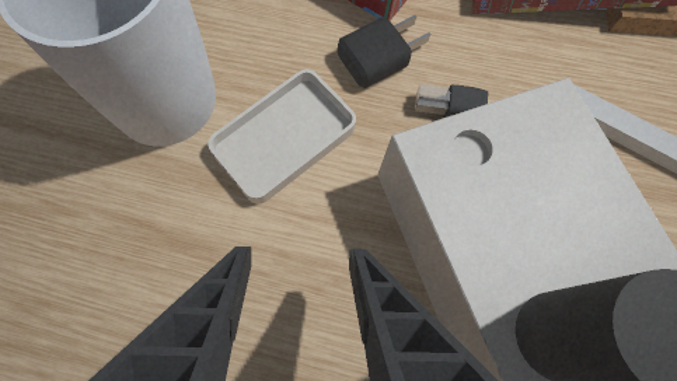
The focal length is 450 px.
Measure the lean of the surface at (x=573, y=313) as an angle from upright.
0°
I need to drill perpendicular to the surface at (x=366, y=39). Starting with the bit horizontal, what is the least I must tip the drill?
90°
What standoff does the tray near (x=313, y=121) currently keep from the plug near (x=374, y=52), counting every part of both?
1.5 centimetres
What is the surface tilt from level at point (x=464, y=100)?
2°
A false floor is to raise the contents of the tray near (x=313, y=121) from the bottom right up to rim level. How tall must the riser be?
0.8 centimetres
